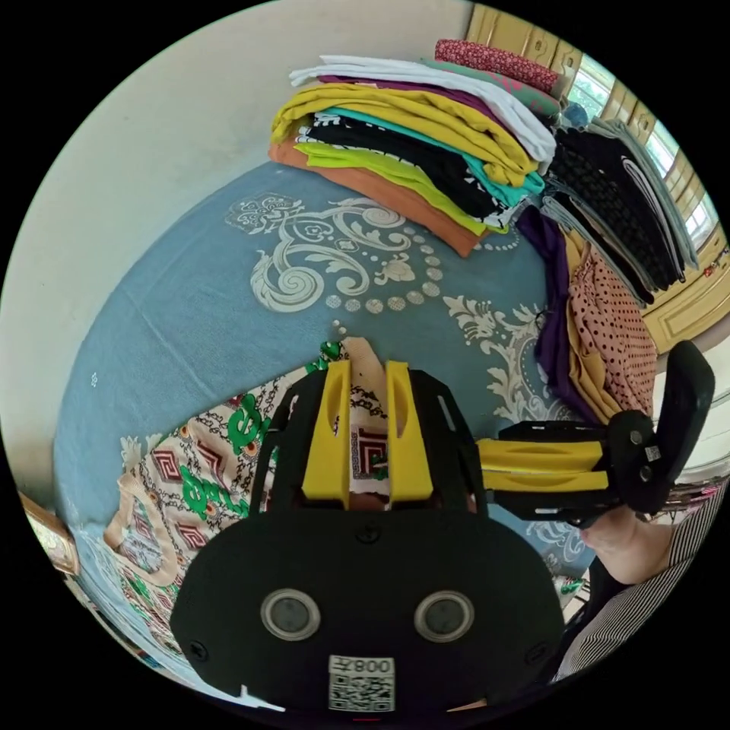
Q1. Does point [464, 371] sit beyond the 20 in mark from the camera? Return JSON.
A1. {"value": false}

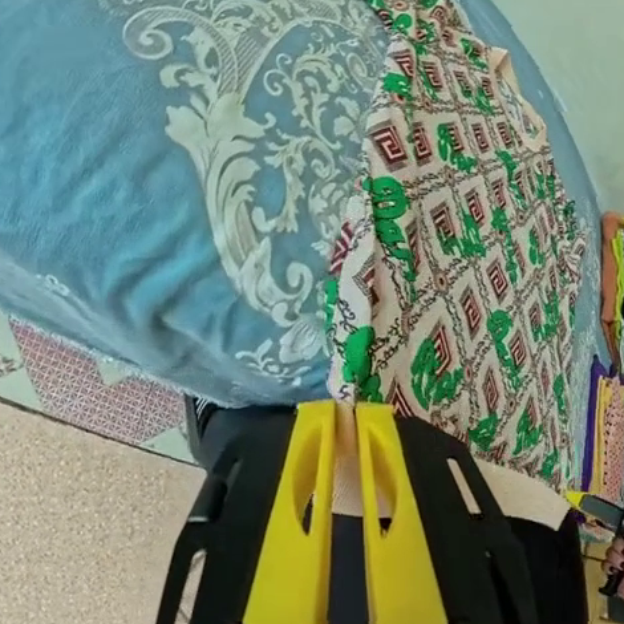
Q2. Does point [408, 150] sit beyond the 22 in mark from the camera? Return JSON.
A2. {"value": false}

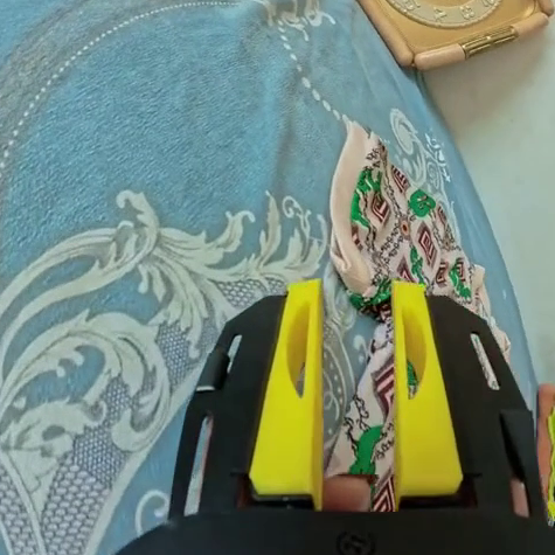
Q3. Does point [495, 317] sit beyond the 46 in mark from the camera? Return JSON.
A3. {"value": false}

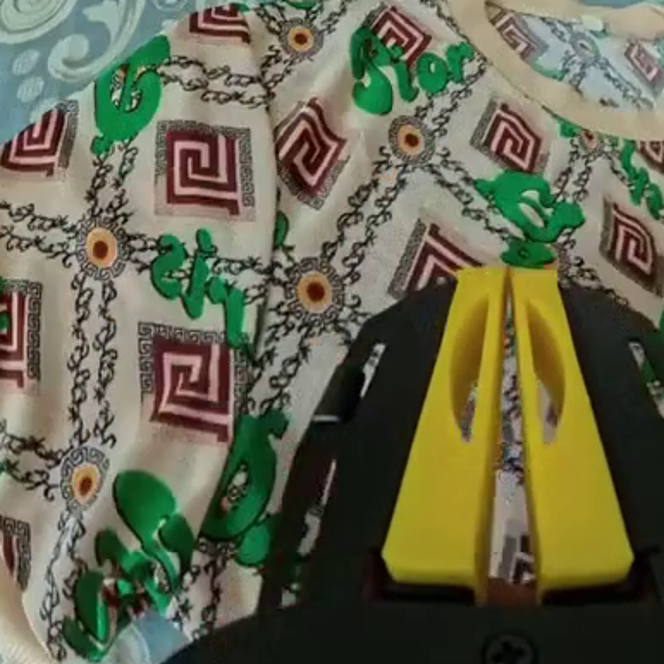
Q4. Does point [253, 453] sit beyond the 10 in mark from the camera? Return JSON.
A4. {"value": false}

